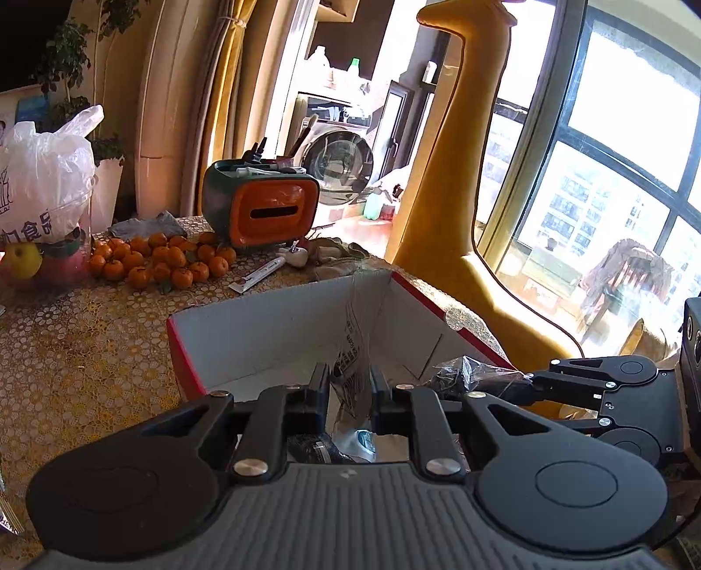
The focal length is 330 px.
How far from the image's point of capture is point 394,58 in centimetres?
183.2

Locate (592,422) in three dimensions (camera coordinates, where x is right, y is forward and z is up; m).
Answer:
(0.133, 0.131, -0.071)

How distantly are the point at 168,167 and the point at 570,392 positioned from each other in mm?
1700

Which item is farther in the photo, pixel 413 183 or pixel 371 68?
pixel 371 68

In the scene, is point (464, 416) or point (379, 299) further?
point (379, 299)

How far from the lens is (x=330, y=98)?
1.63 meters

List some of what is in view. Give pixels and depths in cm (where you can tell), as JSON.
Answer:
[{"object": "white snack pouch", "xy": [353, 373]}, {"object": "orange-and-green holder", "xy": [267, 211], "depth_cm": 55.8}, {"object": "bagged fruit cup", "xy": [42, 189]}, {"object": "white tube", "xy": [261, 274], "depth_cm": 51.9}]

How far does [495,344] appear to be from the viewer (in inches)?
21.18

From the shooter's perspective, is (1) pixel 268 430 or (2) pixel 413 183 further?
(2) pixel 413 183

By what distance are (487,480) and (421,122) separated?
292.3cm

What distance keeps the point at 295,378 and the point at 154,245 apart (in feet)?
1.16

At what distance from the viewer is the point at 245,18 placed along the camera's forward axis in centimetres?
102.2

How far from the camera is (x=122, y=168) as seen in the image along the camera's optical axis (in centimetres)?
125.2

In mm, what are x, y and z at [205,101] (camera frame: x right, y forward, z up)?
(-613, 1150, 824)

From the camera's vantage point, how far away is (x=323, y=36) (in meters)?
1.75

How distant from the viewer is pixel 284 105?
1.41 meters

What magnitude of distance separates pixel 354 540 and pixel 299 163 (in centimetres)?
182.1

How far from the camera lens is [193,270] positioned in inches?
18.05
